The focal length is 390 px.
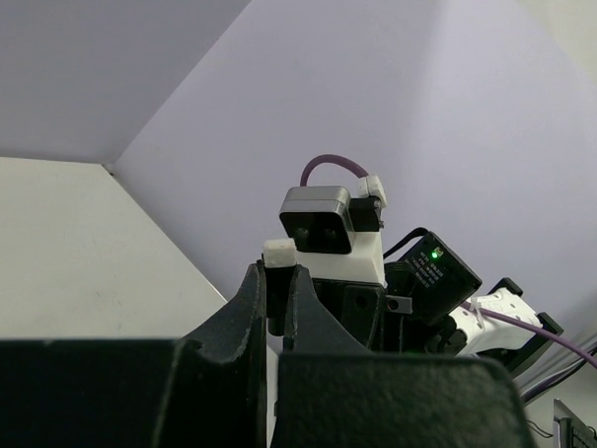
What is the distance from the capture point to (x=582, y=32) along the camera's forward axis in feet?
2.410

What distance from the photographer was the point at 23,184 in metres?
0.643

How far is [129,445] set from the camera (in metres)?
0.030

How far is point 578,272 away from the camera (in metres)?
0.777

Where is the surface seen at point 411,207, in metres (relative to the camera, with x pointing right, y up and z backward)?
(0.244, 0.035, -0.829)

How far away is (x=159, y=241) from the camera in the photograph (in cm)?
84.1

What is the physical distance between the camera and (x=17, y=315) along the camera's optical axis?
1.525 ft

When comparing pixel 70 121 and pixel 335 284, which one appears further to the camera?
pixel 70 121

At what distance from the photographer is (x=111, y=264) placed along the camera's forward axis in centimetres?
66.5

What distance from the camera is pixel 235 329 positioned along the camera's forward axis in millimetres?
87

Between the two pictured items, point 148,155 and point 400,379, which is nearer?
point 400,379

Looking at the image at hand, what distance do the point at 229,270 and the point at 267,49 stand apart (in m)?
0.513

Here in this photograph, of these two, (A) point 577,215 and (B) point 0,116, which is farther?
(A) point 577,215

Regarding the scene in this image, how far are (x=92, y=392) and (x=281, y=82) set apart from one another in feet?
2.920

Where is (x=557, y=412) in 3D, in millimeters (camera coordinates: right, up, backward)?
(458, -335, -672)

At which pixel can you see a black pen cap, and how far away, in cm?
(279,284), 12.0 cm

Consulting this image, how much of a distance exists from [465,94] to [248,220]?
53.9cm

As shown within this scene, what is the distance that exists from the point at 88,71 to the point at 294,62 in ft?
1.347
